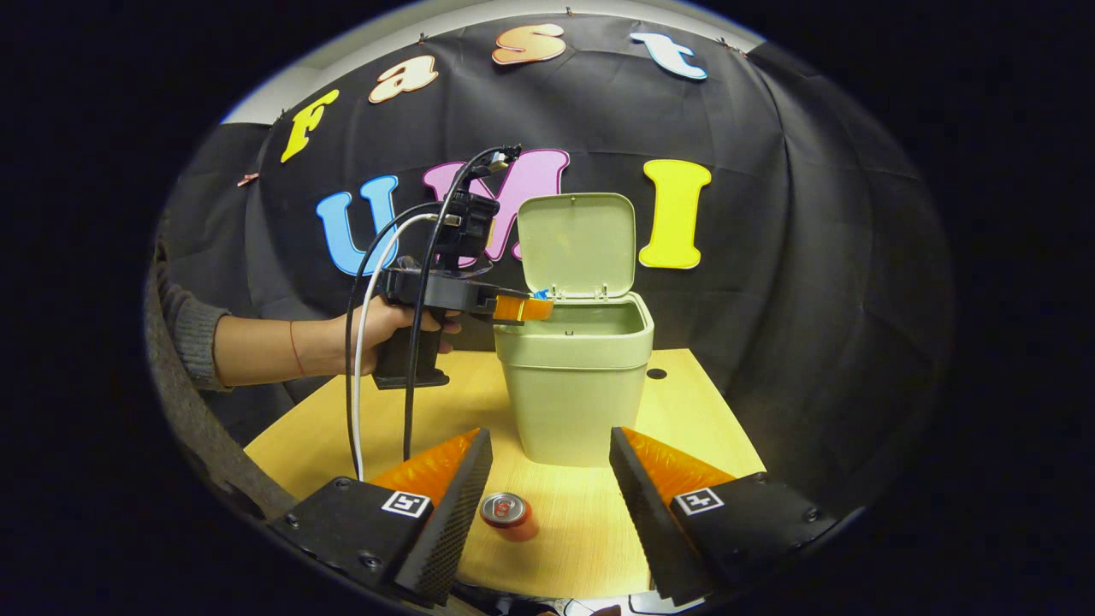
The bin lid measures 0.188 m across.
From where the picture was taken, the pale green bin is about 0.297 m away.
